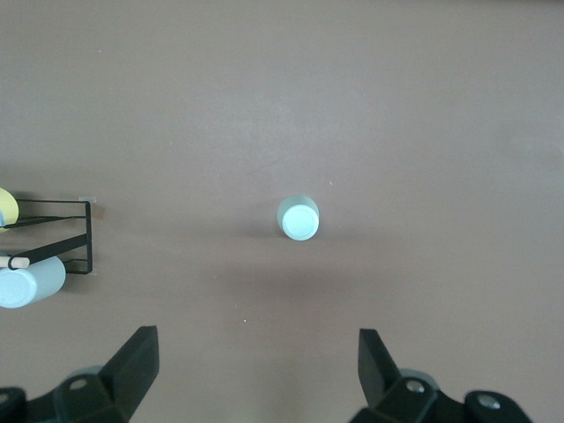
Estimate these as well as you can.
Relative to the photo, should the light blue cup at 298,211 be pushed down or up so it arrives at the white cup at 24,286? down
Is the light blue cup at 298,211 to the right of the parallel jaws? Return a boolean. true
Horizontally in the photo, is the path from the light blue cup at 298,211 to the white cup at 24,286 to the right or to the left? left
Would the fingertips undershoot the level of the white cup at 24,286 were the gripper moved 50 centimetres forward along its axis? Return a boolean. false
